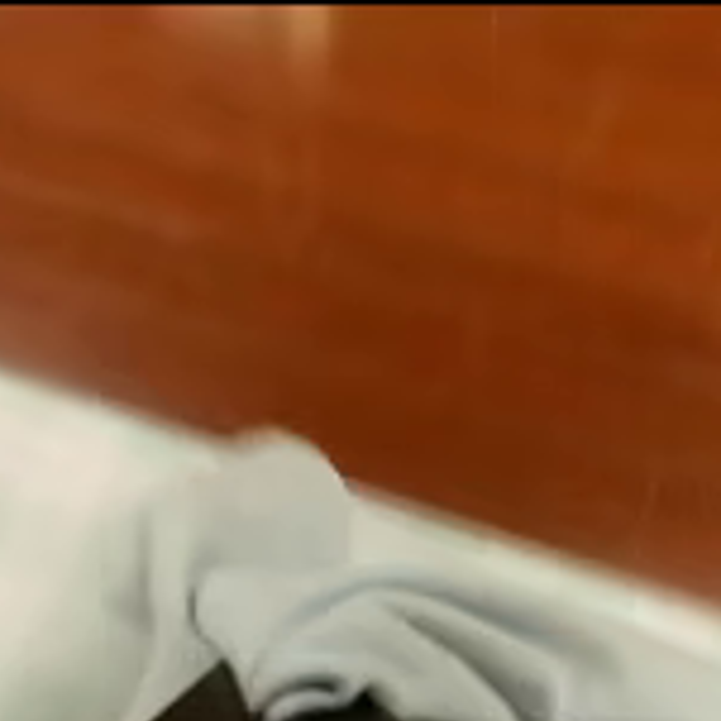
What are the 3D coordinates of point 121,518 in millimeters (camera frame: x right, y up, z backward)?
(-124, -81, -555)

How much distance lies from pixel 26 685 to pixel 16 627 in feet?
0.10

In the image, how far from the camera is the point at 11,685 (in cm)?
51.4

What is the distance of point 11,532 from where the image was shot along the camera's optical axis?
54.8cm

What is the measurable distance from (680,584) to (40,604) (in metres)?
0.32

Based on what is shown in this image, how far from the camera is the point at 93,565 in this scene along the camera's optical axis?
54.3 cm

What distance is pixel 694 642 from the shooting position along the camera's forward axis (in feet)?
1.78

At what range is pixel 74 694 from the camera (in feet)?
1.69

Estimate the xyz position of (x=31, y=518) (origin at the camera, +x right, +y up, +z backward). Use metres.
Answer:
(-0.171, -0.081, -0.553)

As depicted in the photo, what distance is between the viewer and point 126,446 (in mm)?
575

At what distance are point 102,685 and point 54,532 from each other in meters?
0.08

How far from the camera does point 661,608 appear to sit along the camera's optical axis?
0.55 meters

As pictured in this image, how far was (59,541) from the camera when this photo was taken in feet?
1.80

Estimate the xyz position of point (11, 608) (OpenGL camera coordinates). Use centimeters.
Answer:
(-17.5, -12.5, -53.1)

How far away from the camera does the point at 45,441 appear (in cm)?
57.5
